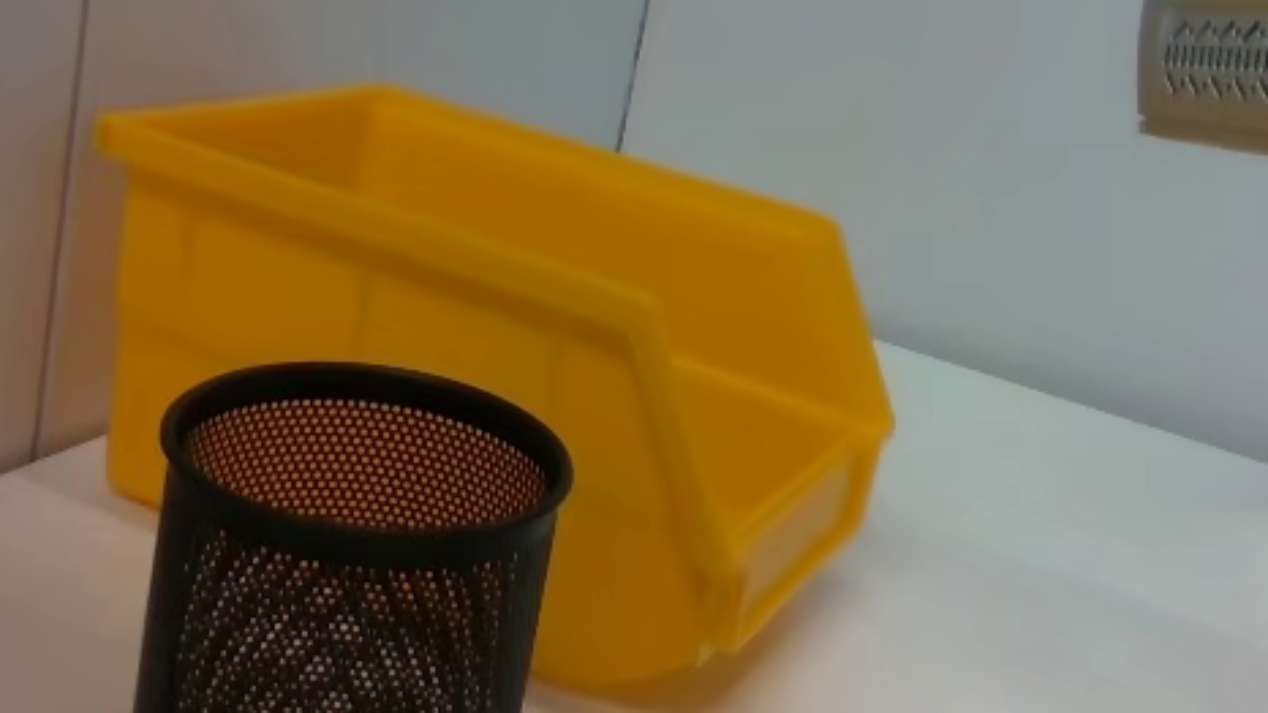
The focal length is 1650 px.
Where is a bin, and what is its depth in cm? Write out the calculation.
Position in the image: (265, 238)
Opposite edges: (120, 275), (864, 502)
Apparent size = sqrt((864 - 120)^2 + (502 - 275)^2) = 778 px
True size: about 23.5 cm
Depth = focal length * true size / apparent size = 1650 * 23.5 / 778 = 49.8 cm
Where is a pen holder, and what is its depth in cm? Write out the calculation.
Position in the image: (341, 651)
Opposite edges: (151, 594), (532, 635)
Apparent size = sqrt((532 - 151)^2 + (635 - 594)^2) = 383 px
True size: about 7.4 cm
Depth = focal length * true size / apparent size = 1650 * 7.4 / 383 = 31.9 cm
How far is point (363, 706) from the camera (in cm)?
31.4
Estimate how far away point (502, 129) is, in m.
0.583
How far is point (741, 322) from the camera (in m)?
0.544
